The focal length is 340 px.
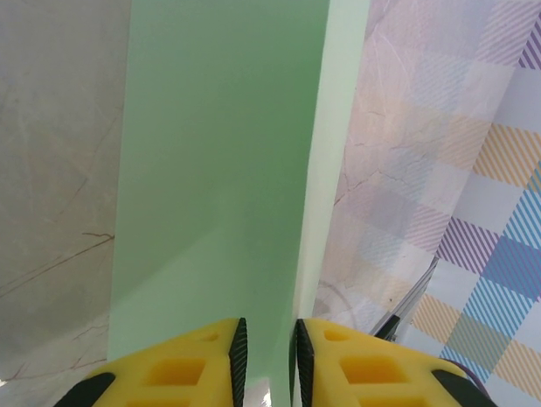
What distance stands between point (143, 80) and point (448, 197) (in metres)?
0.48

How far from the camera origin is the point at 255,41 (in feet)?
0.32

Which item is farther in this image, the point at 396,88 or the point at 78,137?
the point at 396,88

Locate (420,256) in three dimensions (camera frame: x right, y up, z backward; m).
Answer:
(0.211, -0.075, -0.480)

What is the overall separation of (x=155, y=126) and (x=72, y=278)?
0.139 ft

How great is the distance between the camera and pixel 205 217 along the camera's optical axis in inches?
4.35

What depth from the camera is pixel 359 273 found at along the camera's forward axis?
27.5 centimetres

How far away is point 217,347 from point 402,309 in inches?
20.89

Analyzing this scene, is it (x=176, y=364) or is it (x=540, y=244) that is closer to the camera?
(x=176, y=364)

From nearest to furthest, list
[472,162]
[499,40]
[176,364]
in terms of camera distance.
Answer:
1. [176,364]
2. [499,40]
3. [472,162]

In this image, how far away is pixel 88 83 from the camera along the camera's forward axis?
0.07 metres

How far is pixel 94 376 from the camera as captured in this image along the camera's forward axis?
0.06 meters

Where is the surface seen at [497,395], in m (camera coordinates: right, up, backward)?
(0.425, -0.358, -0.637)

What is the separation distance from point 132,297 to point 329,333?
5.8 centimetres

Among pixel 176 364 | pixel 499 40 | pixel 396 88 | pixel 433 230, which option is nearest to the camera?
pixel 176 364

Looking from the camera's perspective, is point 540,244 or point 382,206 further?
point 540,244

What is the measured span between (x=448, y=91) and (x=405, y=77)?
0.10m

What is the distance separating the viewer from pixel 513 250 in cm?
58.3

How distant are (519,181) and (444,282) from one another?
8.89 inches

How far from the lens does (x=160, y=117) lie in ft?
0.28

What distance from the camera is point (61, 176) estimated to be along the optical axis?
7.2 cm

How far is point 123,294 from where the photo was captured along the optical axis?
97 mm

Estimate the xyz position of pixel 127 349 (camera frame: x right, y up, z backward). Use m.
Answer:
(-0.045, -0.046, -0.107)
